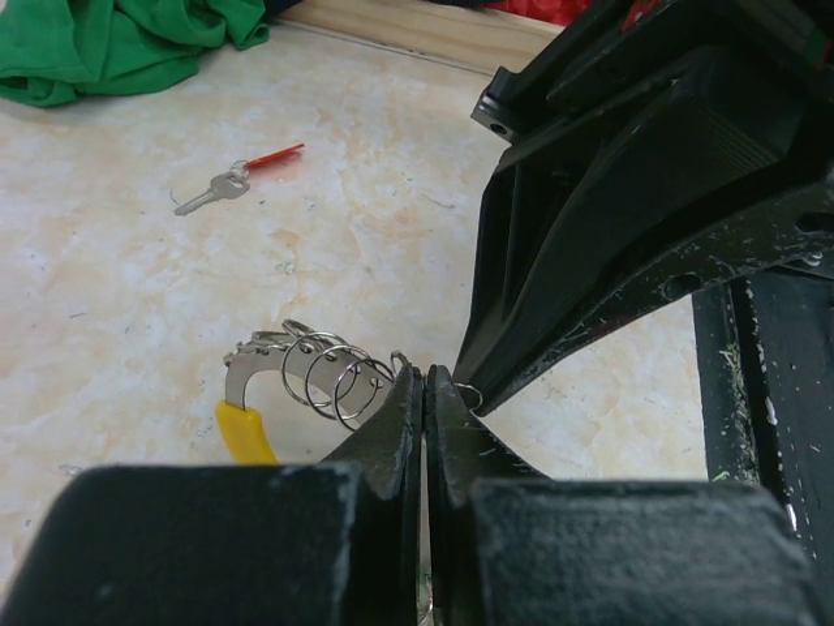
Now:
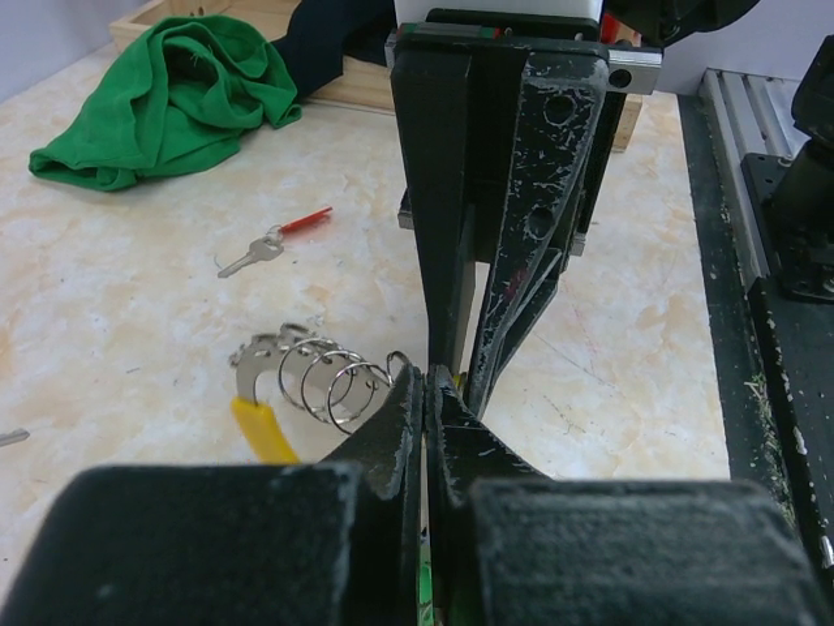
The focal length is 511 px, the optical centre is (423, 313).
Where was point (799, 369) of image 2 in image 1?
[773, 340]
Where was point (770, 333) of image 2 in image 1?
[748, 302]
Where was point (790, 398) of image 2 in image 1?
[764, 369]
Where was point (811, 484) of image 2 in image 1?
[779, 454]
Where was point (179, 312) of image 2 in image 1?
[130, 252]
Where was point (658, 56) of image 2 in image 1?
moved
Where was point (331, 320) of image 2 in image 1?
[302, 268]
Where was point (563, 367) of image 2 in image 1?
hidden
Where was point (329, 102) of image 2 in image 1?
[300, 25]
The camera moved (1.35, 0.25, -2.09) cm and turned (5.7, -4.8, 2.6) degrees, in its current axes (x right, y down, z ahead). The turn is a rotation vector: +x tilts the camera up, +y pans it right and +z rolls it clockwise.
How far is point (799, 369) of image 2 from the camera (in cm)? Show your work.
Match in image 1: (773, 340)
Lens distortion: small
With the camera's turn undone = (773, 340) rotated by (-5.7, 4.8, -2.6) degrees = (846, 377)
Disparity in x = 846 - 799 = 47 px
Pixels from centre = 846 - 423 = 423 px
Depth = (focal length * move right - pixels from centre * move ahead) / disparity = (511 * 1.35 - 423 * (-2.09)) / 47 = (689.85 - (-884.07)) / 47 = 1573.92 / 47 = 33.5 cm
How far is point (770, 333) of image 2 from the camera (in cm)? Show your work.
Match in image 1: (748, 302)
Lens distortion: small
With the camera's turn undone = (748, 302) rotated by (-5.7, 4.8, -2.6) degrees = (812, 337)
Disparity in x = 812 - 770 = 42 px
Pixels from centre = 812 - 423 = 389 px
Depth = (focal length * move right - pixels from centre * move ahead) / disparity = (511 * 1.35 - 389 * (-2.09)) / 42 = (689.85 - (-813.01)) / 42 = 1502.86 / 42 = 35.8 cm
